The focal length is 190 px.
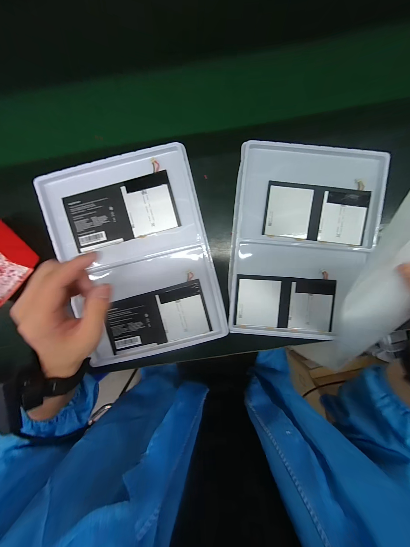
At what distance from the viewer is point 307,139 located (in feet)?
1.38

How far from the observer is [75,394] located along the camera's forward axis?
0.28m

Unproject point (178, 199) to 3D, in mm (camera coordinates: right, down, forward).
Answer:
(-42, -120, 305)

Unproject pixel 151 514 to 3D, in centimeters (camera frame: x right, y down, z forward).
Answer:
(-4.3, 19.3, 15.2)

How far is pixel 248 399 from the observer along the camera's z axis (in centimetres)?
29.7

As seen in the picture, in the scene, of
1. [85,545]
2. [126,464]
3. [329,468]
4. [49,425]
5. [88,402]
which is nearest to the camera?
[85,545]

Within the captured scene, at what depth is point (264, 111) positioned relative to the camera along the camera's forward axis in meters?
0.30

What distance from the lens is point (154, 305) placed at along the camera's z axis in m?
0.32

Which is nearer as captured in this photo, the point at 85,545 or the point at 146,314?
the point at 85,545

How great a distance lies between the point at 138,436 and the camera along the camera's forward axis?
243 millimetres

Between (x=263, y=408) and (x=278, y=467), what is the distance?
0.259 feet

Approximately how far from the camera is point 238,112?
1.045ft

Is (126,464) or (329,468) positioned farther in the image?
(126,464)

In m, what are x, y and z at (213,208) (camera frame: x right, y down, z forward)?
(0.015, -0.114, 0.333)

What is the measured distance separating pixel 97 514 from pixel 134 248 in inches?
11.16

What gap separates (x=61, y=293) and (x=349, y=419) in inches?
16.90

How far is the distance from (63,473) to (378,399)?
391 mm

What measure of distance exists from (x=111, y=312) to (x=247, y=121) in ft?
1.29

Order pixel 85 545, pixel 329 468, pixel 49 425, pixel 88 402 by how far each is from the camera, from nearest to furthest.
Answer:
pixel 85 545, pixel 329 468, pixel 49 425, pixel 88 402

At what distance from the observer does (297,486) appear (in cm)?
17.7

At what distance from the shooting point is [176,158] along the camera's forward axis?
0.30m

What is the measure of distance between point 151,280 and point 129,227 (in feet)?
0.30

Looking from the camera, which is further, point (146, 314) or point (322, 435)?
point (146, 314)
